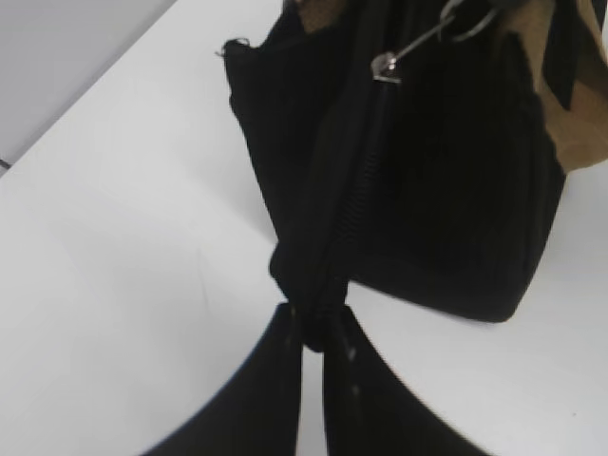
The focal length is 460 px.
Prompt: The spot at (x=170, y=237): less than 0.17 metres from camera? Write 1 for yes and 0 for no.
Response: 0

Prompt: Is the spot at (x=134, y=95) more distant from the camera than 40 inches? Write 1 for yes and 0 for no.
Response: 0

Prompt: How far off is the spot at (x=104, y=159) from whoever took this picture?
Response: roughly 398 millimetres

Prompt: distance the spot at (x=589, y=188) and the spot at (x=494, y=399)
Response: roughly 139 millimetres

